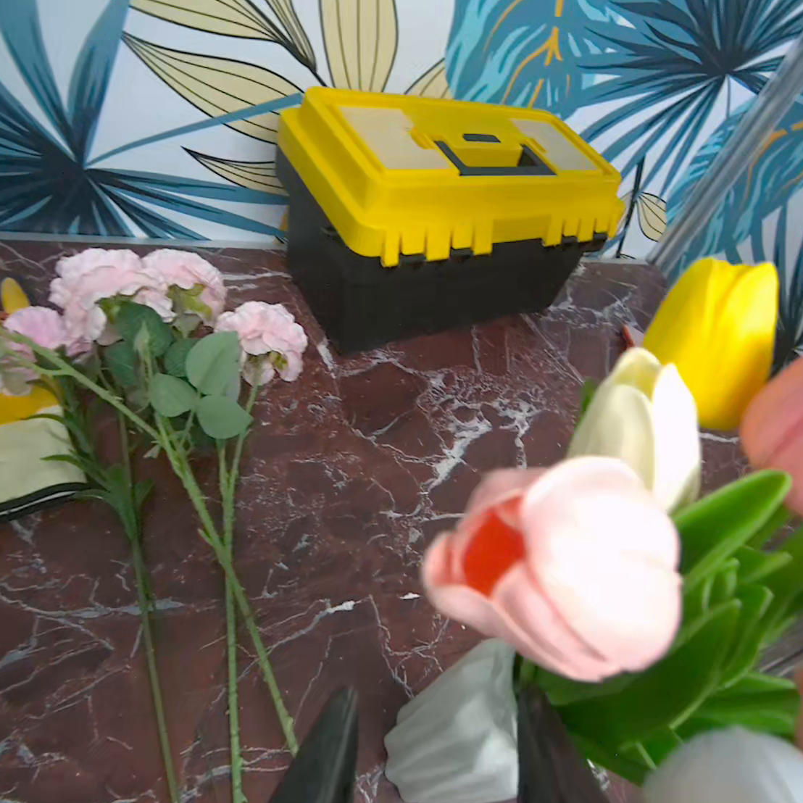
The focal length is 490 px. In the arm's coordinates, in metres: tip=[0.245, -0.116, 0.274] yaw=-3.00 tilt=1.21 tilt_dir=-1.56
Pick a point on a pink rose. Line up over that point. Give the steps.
Pink rose: pixel (553, 568)
Spot straight below the gripper: (434, 701)
Offset right in the image ≈ 0.000 m
Offset up in the image ≈ 0.005 m
Image right, in the arm's axes = (cos(yaw), sin(yaw)) = (cos(-3.00), sin(-3.00)) = (-0.990, -0.141)
Image up, in the arm's axes = (-sin(yaw), cos(yaw)) = (0.141, -0.990)
Move = offset right · image right + offset up · image up = 0.000 · (-0.990, -0.141) + 0.005 · (0.141, -0.990) = (0.001, -0.005) m
Goal = tip + move = (0.245, -0.116) + (0.001, -0.005) = (0.246, -0.121) m
Length of the move = √(0.001² + (-0.005)²) = 0.005 m
Already lined up (within 0.02 m)? 0.005 < 0.02, so yes
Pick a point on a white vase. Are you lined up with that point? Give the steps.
White vase: pixel (451, 741)
Spot straight below the gripper: (434, 701)
Offset right in the image ≈ 0.057 m
Offset up in the image ≈ 0.020 m (measured parallel to the ground, though from here the point appears below the landing spot)
Image right, in the arm's axes = (cos(yaw), sin(yaw)) = (cos(-3.00), sin(-3.00)) = (-0.990, -0.141)
Image up, in the arm's axes = (-sin(yaw), cos(yaw)) = (0.141, -0.990)
Move = offset right · image right + offset up · image up = 0.057 · (-0.990, -0.141) + 0.020 · (0.141, -0.990) = (-0.054, -0.028) m
Goal = tip + move = (0.245, -0.116) + (-0.054, -0.028) = (0.191, -0.144) m
Length of the move = √((-0.054)² + (-0.028)²) = 0.061 m
Lined up (within 0.02 m)? 0.061 ≥ 0.02, so no
